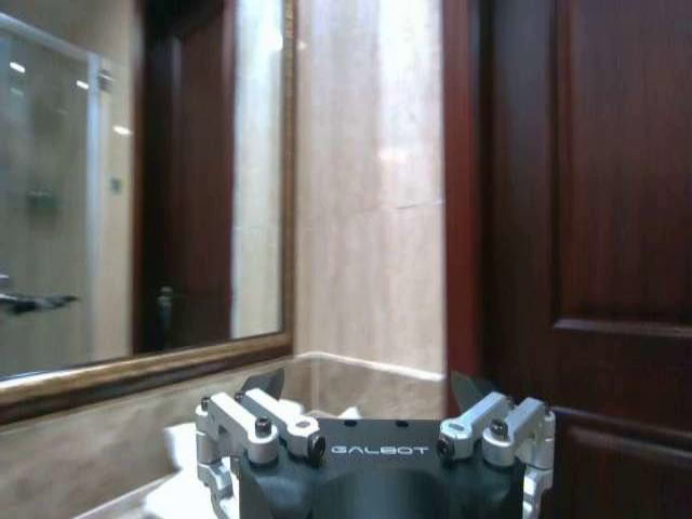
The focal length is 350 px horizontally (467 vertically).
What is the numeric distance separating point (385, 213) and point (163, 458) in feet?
1.95

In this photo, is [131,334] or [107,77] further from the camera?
[107,77]

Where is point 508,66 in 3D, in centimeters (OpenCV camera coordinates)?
(35.8, -33.4, 79.4)

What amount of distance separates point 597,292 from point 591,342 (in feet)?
0.24

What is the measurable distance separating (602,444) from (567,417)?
0.07m

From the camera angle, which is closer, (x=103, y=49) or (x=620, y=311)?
(x=620, y=311)

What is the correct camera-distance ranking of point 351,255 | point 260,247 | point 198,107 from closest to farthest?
point 351,255 < point 260,247 < point 198,107

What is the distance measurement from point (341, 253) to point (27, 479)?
0.66m

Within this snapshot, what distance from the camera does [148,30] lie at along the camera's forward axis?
5.412 ft

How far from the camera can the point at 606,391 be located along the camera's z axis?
684mm

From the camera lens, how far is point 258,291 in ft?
3.66

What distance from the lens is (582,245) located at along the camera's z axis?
0.71 m

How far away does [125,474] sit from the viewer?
0.58m

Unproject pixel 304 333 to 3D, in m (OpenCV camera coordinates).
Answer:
(-0.123, 0.140, 0.958)

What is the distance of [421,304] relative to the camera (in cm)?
80.4

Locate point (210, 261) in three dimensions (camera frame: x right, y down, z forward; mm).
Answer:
(-553, -9, 1403)

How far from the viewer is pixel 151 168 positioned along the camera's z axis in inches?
64.32

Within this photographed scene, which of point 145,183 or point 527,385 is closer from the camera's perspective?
point 527,385

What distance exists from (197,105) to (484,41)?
1220 millimetres

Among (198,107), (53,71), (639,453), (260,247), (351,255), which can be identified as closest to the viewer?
(639,453)

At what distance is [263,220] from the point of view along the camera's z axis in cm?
111.1

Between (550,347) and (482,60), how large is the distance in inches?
18.94

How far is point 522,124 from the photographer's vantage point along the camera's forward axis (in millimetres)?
774
